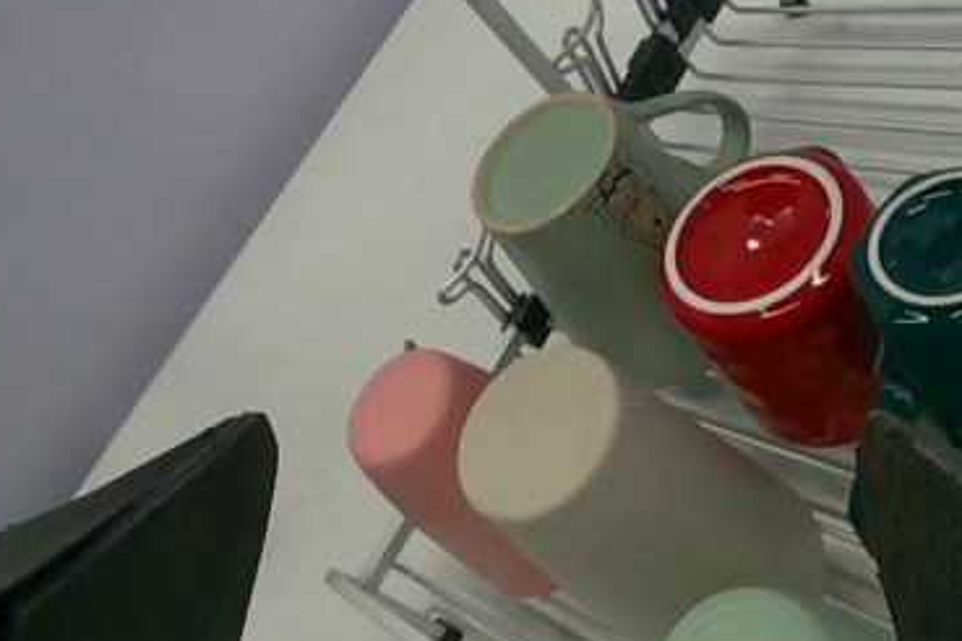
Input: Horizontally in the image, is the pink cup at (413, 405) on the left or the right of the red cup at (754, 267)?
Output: left
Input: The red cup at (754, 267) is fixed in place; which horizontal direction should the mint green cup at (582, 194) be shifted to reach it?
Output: right
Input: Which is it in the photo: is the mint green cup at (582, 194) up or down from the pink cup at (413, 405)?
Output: up
